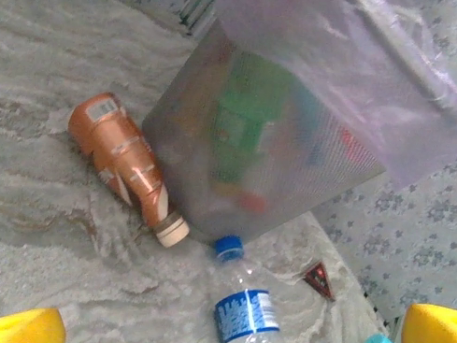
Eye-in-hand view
Operator: would sliding the gripper to the right take it further from the orange-brown bottle?
Robot: yes
Operator: As seen in the frame, should the blue label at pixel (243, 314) be carried up or down to reach the orange-brown bottle?
Robot: up
Operator: In the picture, does the blue label sit to the left or to the right of the jaws of the gripper?
Robot: right
